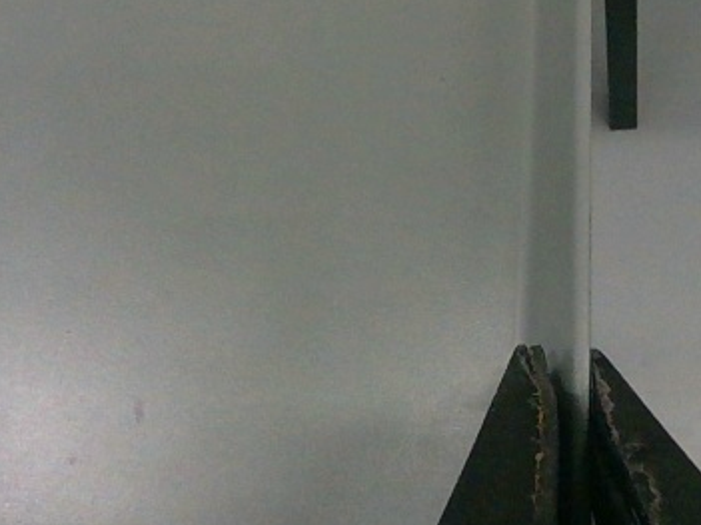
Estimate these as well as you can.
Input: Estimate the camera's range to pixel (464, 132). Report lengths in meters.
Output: 0.120 meters
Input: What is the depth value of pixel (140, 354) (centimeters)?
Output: 12.2 centimeters
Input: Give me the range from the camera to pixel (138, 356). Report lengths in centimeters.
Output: 12.2 centimeters
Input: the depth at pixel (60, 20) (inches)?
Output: 5.9 inches
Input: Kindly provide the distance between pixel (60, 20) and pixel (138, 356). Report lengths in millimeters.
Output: 67 millimeters
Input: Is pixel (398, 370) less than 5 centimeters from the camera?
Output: nope
